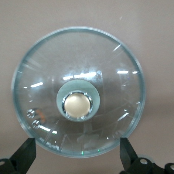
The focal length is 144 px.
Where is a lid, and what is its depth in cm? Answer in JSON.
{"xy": [78, 63], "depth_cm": 25.3}
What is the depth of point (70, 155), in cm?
27.6
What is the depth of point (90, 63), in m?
0.253
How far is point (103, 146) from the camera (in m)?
0.277
